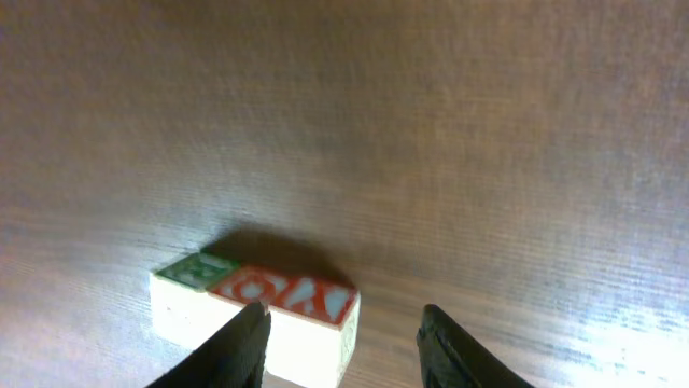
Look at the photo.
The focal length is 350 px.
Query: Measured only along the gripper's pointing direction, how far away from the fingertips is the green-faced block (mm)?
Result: Approx. 62 millimeters.
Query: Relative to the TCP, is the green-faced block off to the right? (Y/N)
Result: N.
